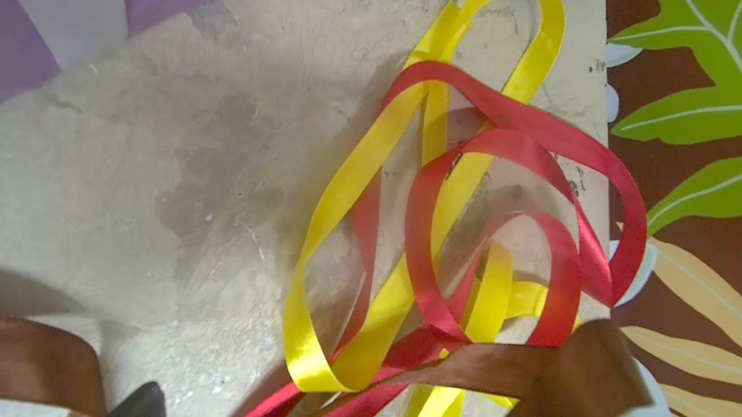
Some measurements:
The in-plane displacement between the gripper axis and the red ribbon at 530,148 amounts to 4 in right and 1 in up.
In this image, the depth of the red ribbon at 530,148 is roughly 8 in.
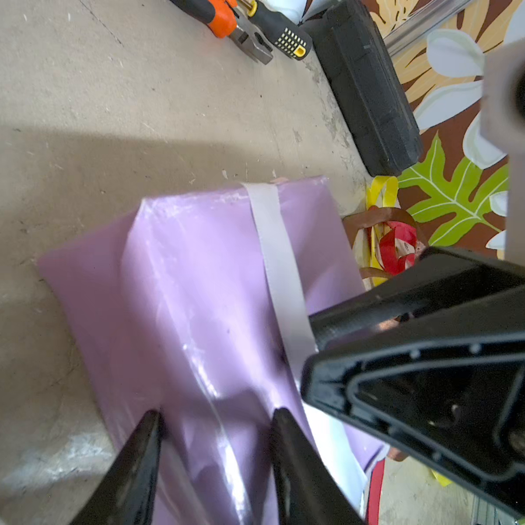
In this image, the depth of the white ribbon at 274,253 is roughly 4 in.
